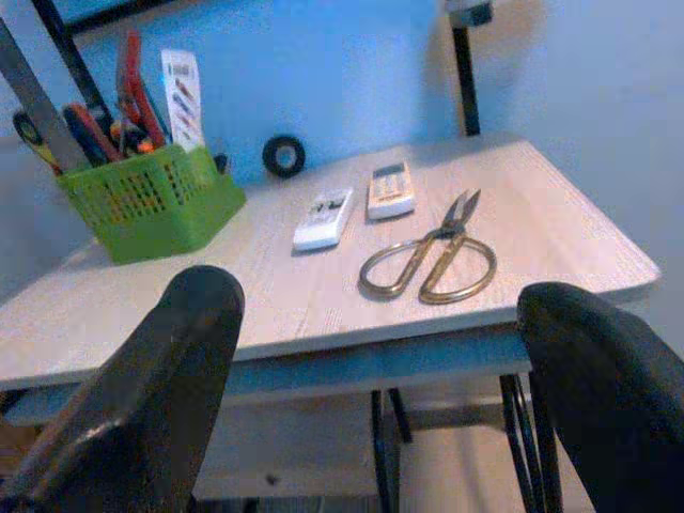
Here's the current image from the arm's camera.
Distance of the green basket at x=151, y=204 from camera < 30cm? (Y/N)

N

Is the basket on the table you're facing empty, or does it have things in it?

The basket has several tools and other items in it.

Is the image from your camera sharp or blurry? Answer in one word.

Blurry

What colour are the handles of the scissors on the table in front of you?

The scissors' handles are gold.

